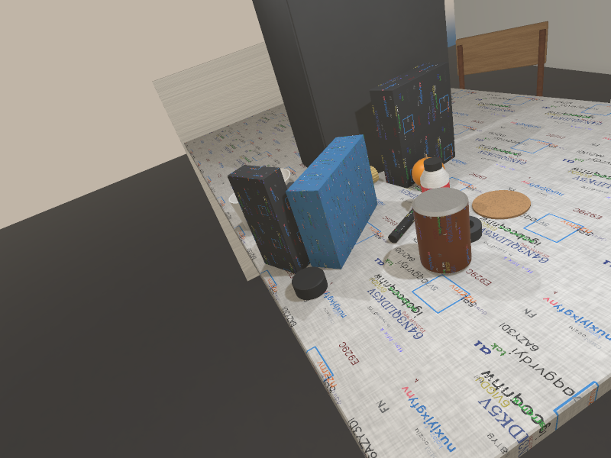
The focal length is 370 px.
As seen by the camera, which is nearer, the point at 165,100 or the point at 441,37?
the point at 441,37

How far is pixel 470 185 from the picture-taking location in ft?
2.373

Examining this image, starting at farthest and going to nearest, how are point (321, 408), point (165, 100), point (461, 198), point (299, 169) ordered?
point (165, 100) → point (321, 408) → point (299, 169) → point (461, 198)

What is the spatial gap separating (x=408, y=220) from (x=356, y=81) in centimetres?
32.5

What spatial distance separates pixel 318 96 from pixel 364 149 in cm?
16.2

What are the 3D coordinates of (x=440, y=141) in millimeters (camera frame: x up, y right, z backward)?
(190, 292, -794)

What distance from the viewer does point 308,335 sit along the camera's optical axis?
0.517 m

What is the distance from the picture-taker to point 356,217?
665 mm

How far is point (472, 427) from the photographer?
1.179ft

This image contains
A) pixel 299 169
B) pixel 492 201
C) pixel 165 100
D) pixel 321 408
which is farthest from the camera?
pixel 165 100

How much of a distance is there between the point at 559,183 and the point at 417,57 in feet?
1.259

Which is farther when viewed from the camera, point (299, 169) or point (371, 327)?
point (299, 169)

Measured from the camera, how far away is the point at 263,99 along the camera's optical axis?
1771 mm

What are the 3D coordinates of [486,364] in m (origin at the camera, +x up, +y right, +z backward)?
(-0.151, 0.202, -0.409)

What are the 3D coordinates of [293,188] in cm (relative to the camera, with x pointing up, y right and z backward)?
(6.2, -1.8, -56.7)

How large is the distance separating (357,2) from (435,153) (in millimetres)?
340

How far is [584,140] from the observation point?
74.1cm

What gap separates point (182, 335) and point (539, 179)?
175.6cm

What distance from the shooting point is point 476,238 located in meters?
0.580

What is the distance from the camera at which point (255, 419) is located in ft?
4.569

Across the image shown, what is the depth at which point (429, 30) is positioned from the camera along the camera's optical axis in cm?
77.3

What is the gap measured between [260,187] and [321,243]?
0.136 metres

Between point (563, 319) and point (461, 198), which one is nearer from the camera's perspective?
point (563, 319)
